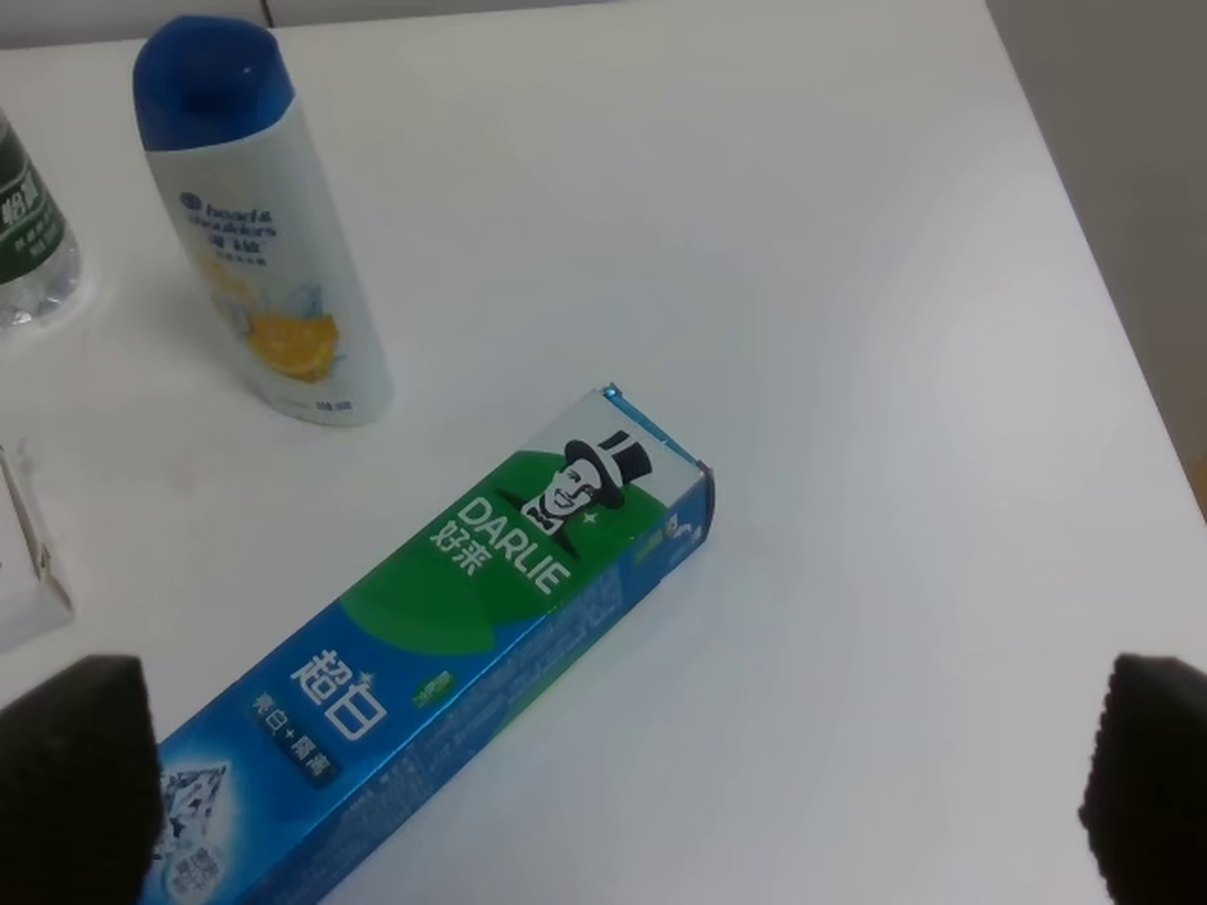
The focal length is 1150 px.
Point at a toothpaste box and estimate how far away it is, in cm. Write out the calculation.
Location: (453, 641)
Edges: (347, 591), (478, 751)
Size in the image = √((478 − 347)² + (751 − 591)²) = 207 px
True size ≈ 6.9 cm
Distance = focal length × true size ÷ size in the image = 1150 × 6.9 ÷ 207 = 38.3 cm
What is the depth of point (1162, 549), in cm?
42.9
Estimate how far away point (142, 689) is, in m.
0.11
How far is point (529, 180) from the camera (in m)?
0.56
